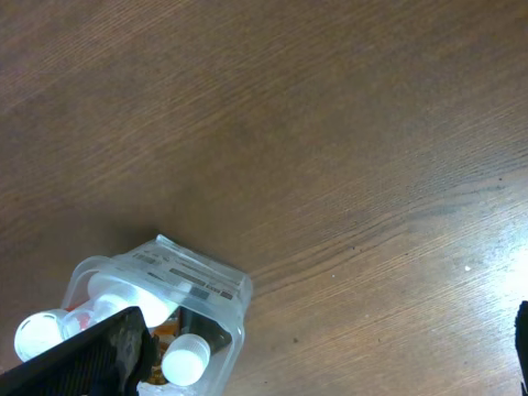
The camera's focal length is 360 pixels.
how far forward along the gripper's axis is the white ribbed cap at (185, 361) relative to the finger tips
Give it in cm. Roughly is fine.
11cm
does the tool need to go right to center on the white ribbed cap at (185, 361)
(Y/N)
N
